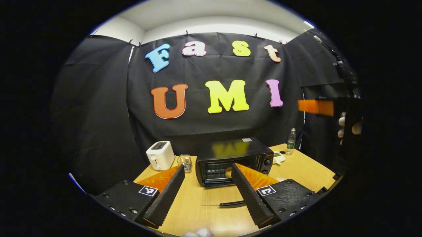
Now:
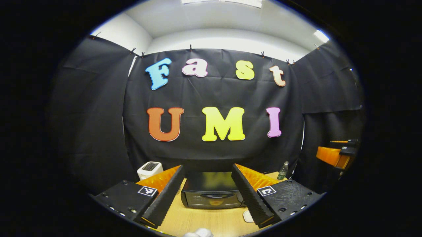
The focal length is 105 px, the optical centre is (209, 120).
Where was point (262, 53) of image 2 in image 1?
[255, 35]
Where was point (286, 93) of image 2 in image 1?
[282, 68]
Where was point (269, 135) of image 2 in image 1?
[271, 105]
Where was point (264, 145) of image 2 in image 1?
[268, 115]
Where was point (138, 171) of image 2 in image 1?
[147, 152]
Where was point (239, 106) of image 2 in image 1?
[240, 79]
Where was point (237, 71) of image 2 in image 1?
[234, 49]
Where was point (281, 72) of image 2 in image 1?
[275, 50]
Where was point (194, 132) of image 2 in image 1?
[199, 105]
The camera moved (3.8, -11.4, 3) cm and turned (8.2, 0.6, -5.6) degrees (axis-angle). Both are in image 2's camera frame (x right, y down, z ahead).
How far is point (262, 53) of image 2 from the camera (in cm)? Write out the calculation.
Same point in image 1: (255, 35)
Lens distortion: too large to triangulate
Depth ~ 78.2 cm
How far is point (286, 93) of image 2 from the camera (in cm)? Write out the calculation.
Same point in image 1: (282, 68)
Lens distortion: too large to triangulate
Depth ~ 73.8 cm
